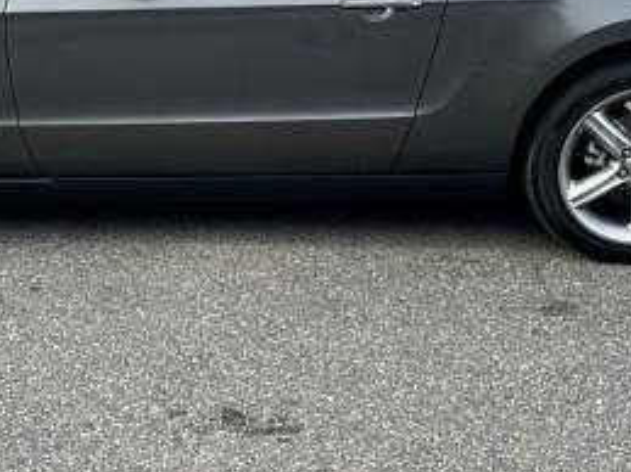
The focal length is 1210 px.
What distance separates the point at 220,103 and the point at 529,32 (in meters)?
1.09

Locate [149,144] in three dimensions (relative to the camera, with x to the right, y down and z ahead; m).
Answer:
(-0.58, -0.32, 4.27)

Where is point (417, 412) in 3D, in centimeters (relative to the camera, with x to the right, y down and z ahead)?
(27, 47, 330)

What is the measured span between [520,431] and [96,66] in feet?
6.42

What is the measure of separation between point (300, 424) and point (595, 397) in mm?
830

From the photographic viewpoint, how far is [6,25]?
4141 millimetres

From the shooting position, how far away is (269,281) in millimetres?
4185

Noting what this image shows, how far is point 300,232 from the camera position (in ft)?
15.3

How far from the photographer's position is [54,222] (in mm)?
4748

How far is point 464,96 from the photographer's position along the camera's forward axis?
4.21m

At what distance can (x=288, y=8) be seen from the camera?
412cm

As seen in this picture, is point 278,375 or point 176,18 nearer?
point 278,375

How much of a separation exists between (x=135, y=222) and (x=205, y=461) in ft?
6.17

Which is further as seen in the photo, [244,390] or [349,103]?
[349,103]

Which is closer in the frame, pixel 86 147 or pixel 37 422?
pixel 37 422

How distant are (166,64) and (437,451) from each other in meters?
1.76

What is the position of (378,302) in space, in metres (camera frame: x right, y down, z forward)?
(0.21, 0.22, 4.02)

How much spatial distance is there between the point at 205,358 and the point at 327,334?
0.41 metres

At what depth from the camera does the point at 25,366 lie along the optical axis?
354 centimetres

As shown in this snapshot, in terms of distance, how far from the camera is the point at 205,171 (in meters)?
4.33

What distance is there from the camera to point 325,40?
13.6 ft
